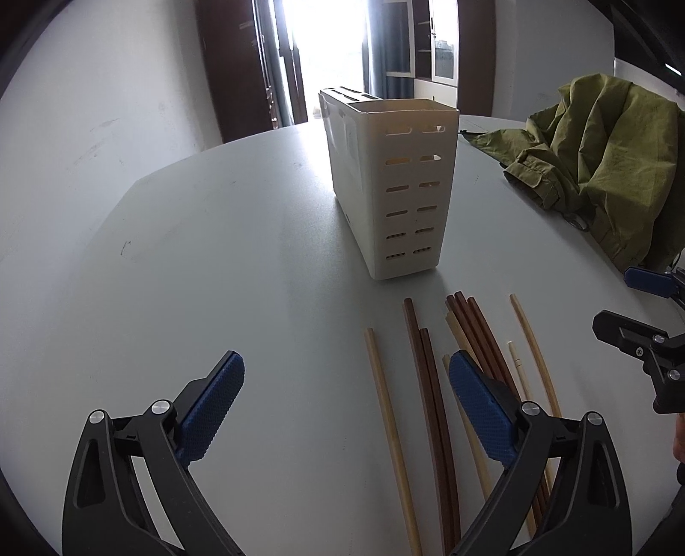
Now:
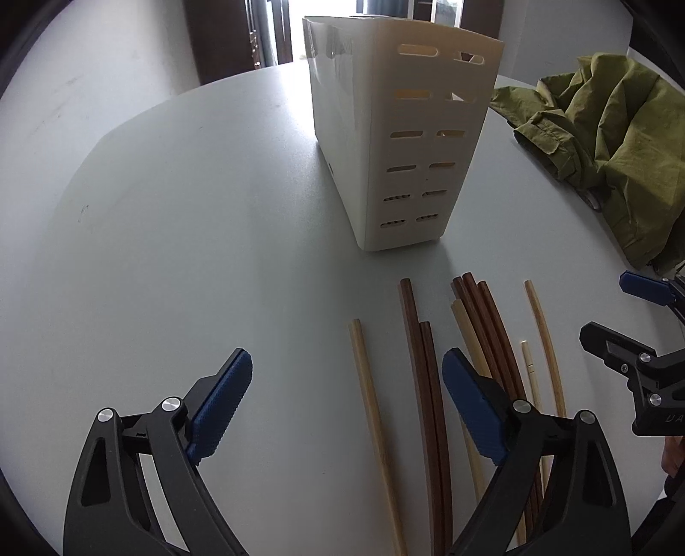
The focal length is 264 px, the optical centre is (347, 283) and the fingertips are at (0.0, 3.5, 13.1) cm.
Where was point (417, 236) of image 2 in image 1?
[416, 266]
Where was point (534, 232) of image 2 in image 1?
[519, 256]
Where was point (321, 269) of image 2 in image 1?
[343, 294]
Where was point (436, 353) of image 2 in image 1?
[435, 353]
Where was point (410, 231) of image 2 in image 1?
[410, 262]
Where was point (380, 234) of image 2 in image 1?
[386, 265]
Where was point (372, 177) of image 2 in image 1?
[376, 222]
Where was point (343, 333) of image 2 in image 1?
[359, 341]
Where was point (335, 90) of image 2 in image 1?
[347, 159]
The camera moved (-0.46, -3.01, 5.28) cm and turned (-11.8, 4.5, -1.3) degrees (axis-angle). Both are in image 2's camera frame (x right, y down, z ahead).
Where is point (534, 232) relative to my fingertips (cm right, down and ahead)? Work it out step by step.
Same point in image 1: (519, 256)
Lens distortion: too large to triangulate
Depth ≈ 21.8 cm
Right of the camera ≈ 19.2 cm
Down from the camera ≈ -5.2 cm
Offset = (right, down, depth) - fingertips = (19.2, -5.2, 21.8) - (0.0, 3.5, 13.1) = (19.2, -8.7, 8.7) cm
Between the fingers? no
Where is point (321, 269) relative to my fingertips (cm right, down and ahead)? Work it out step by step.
Same point in image 1: (343, 294)
Lens distortion: small
Corrected for the turn = (343, 294) rotated by (11.8, -4.5, 1.3) degrees = (322, 239)
Parallax in y = 239 - 269 = -30 px
Pixels from centre = 239 - 283 = -44 px
Depth = (focal length · move down - pixels from centre · move ahead) / parallax = (264 · (-3.01) - (-44) · 5.28) / (-30) = (-794.64 - (-232.32)) / (-30) = -562.32 / (-30) = 18.7 cm
Right of the camera = (x - centre x) · depth / focal length = (321 - 347) · 18.7 / 264 = -1.8 cm
Down from the camera = (y - centre y) · depth / focal length = (269 - 283) · 18.7 / 264 = -1.0 cm
Offset = (right, down, depth) - fingertips = (-1.8, -1.0, 18.7) - (0.0, 3.5, 13.1) = (-1.8, -4.5, 5.6) cm
Between the fingers? no
